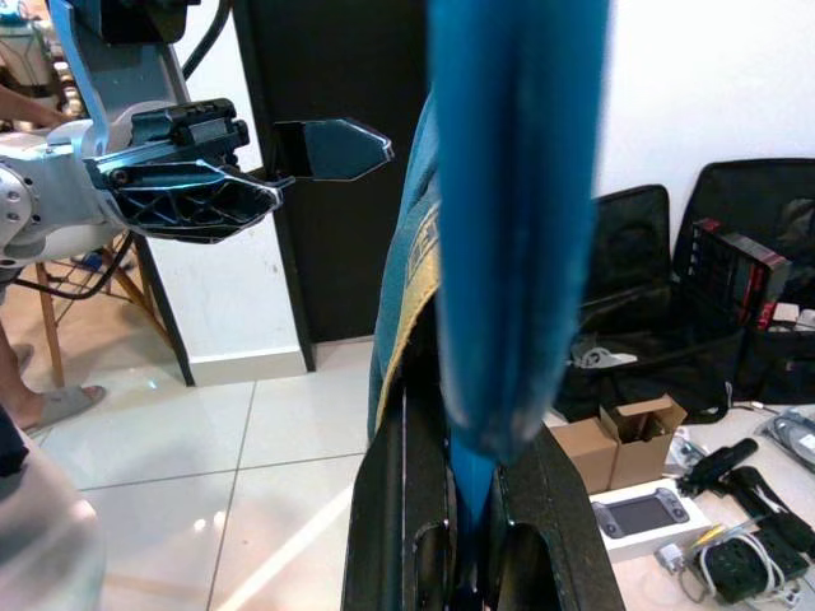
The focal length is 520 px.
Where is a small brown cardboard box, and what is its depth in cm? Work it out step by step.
Pixel: (583, 439)
Edge pixels: (575, 423), (609, 479)
Apparent size = sqrt((609 - 575)**2 + (479 - 423)**2) = 66 px
True size ~ 12.7 cm
Depth = focal length * true size / apparent size = 520 * 12.7 / 66 = 100.1 cm
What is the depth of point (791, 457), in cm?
112.7
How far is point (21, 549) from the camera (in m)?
0.638
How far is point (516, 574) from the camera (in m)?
0.066
